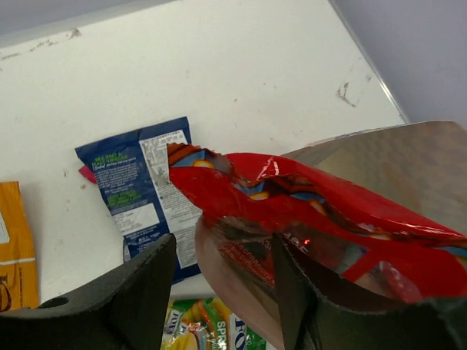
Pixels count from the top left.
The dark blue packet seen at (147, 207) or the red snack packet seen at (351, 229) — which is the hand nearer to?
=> the red snack packet
